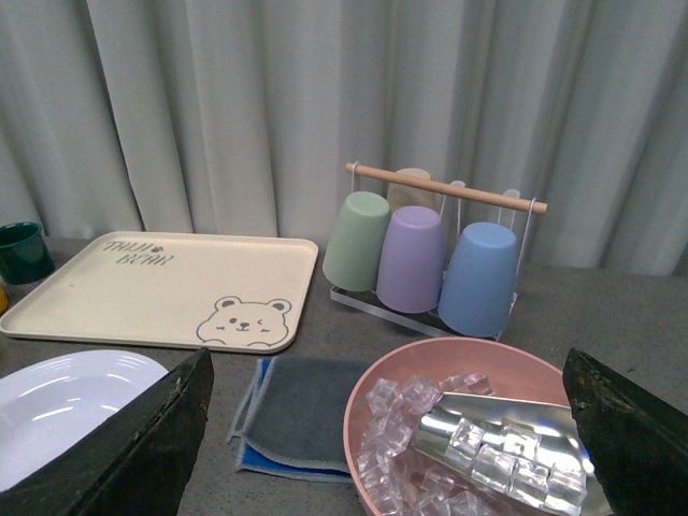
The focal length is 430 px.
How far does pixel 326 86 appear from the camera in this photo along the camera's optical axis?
0.58m

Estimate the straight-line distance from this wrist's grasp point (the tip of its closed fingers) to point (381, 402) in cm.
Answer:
26.5

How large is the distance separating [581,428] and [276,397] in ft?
1.22

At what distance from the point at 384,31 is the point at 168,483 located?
1.961ft

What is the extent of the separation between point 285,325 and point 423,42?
16.37 inches

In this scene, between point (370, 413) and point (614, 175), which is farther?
point (614, 175)

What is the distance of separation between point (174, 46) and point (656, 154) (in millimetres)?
711

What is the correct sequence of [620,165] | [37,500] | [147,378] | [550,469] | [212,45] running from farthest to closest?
[620,165] → [212,45] → [147,378] → [550,469] → [37,500]

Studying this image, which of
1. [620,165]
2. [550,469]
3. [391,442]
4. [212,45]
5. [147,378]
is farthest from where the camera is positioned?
[620,165]

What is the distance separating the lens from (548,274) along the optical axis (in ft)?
2.21

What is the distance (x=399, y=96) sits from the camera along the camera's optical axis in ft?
2.03

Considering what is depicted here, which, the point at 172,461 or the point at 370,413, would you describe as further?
the point at 370,413

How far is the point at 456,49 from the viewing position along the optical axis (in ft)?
1.80

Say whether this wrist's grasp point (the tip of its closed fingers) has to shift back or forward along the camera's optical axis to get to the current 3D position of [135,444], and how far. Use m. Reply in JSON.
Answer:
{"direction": "back", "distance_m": 0.031}

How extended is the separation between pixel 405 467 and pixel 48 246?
71.8 cm

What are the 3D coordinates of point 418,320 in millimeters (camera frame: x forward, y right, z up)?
(542, 94, -73)

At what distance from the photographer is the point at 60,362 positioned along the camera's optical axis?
44.5 cm

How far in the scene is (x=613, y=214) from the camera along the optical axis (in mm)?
656

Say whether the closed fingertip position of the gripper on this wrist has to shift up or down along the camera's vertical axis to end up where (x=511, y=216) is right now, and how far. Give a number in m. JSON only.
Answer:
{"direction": "up", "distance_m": 0.079}

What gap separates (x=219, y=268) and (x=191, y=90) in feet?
0.87

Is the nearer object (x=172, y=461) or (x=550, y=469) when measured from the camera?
(x=172, y=461)

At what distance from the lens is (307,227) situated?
0.72 meters

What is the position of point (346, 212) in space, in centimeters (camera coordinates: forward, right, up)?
(49.8, 0.3, 5.9)

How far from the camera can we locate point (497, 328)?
0.46 meters

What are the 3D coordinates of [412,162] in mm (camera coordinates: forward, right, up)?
(654, 104, 153)

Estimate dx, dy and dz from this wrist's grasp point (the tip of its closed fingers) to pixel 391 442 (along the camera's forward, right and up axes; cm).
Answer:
(22.4, 2.8, -11.4)

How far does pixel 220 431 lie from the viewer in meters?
0.42
